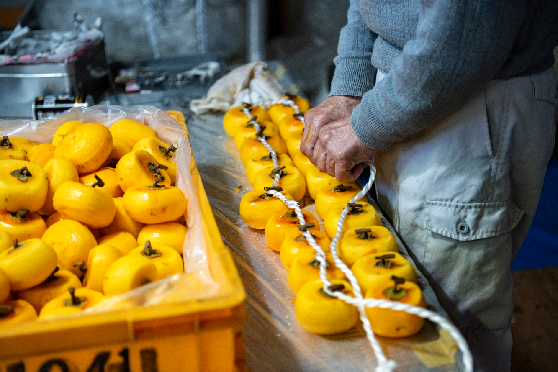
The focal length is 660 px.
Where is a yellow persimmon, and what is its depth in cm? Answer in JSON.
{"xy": [381, 269], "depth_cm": 83.3}
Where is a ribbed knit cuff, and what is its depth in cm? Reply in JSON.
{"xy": [353, 76], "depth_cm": 112.3}
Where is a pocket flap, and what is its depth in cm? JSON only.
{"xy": [471, 219], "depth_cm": 94.6}
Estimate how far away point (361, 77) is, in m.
1.121
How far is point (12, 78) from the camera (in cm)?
153.3
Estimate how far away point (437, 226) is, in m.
0.966
